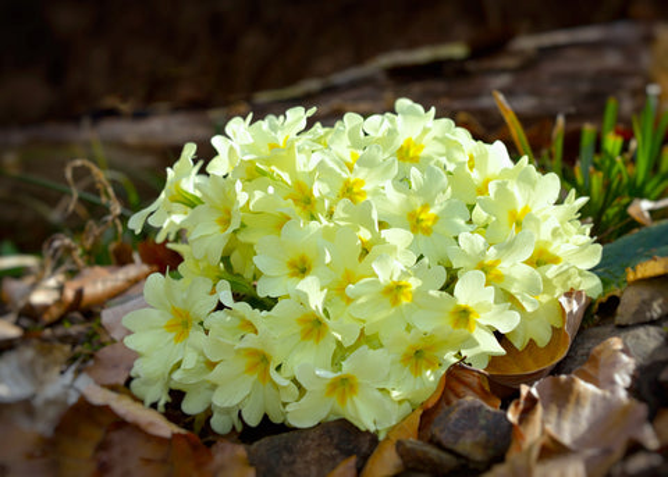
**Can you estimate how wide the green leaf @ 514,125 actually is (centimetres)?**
0.6 centimetres.

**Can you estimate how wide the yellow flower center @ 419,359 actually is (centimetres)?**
1.1 centimetres.

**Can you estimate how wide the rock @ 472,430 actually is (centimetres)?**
2.2 centimetres.

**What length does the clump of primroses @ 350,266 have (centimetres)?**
14.6 centimetres.

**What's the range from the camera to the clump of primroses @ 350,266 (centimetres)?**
31.1 centimetres.

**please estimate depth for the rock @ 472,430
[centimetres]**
29.6 centimetres.

